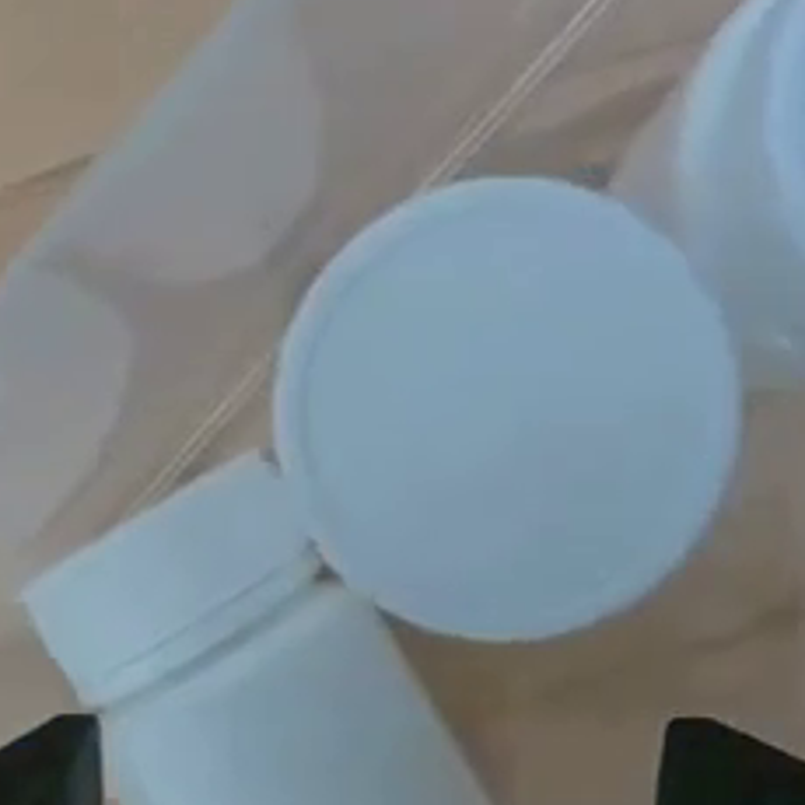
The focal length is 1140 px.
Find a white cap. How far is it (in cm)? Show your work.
Position in the image: (197, 565)
Edges: (137, 519), (212, 645)
Apparent span = sqrt((212 - 137)^2 + (645 - 519)^2) = 147 px
Actual span: about 1.6 cm
Distance = focal length * actual span / apparent span = 1140 * 1.6 / 147 = 12.4 cm
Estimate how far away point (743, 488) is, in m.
0.159
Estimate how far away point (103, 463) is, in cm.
17.0
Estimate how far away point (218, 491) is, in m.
0.126
